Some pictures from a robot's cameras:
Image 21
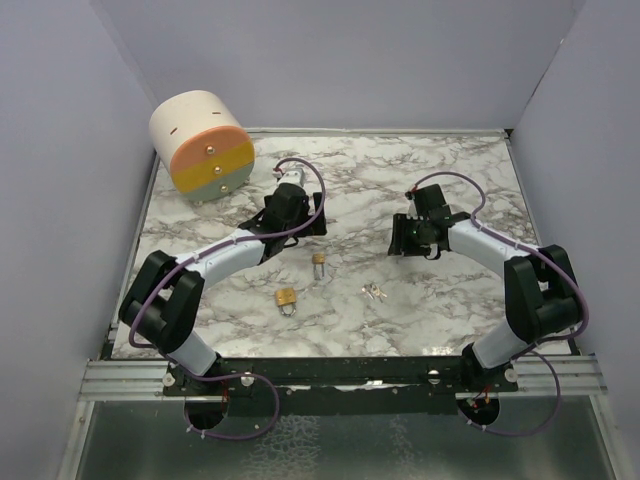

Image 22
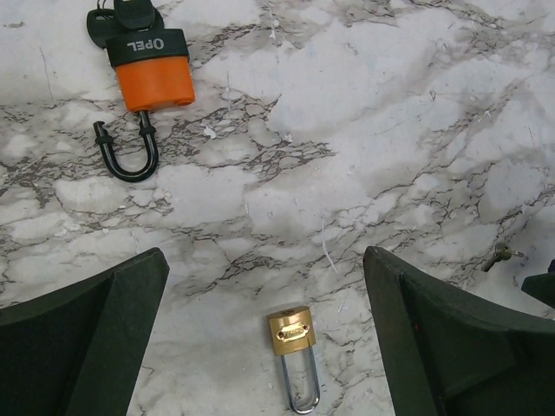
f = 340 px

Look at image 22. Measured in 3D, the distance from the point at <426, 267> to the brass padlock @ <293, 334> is 0.123 meters.
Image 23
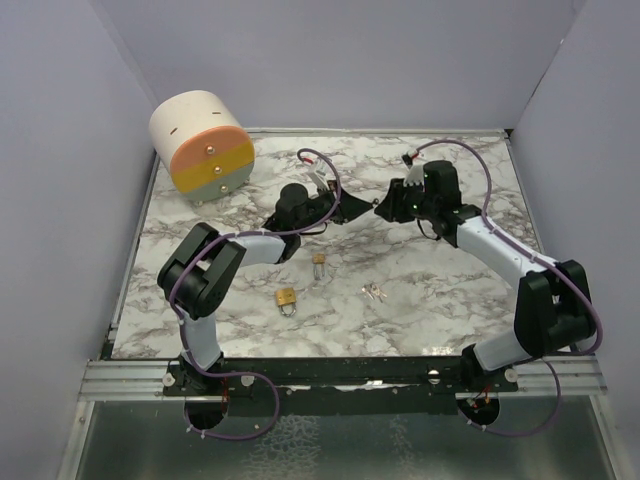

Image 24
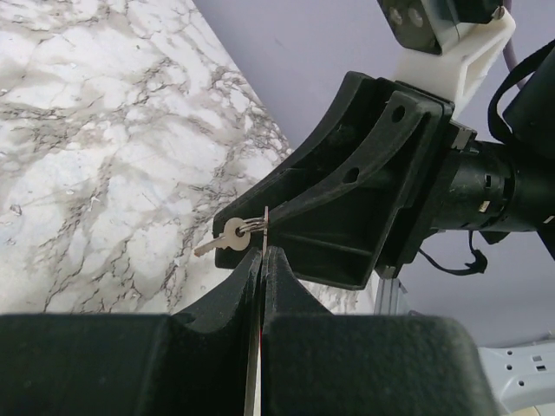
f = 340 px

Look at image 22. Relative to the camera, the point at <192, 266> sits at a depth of 0.224 meters.
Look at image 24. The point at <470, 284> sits 0.689 meters from the camera.
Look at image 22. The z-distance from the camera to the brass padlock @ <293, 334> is 0.229 meters.
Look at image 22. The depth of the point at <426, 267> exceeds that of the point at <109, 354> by 0.173 meters.
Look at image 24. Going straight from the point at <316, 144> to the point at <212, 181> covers 0.250 meters.
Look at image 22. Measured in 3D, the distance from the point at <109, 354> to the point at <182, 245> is 0.126 meters.
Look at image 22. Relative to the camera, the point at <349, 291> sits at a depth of 0.253 meters.
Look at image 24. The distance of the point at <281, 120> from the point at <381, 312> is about 0.411 meters.
